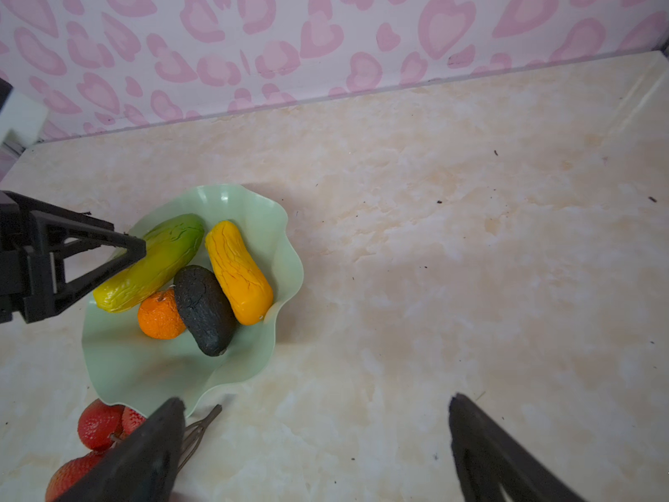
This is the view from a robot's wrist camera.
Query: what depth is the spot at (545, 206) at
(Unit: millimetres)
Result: 316 mm
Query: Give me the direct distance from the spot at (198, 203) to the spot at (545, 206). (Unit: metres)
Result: 0.38 m
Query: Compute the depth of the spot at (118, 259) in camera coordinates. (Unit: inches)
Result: 9 in
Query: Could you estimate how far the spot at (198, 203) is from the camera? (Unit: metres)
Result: 0.32 m
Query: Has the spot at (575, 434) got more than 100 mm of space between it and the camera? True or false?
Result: True
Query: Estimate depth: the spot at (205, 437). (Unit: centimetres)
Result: 25 cm
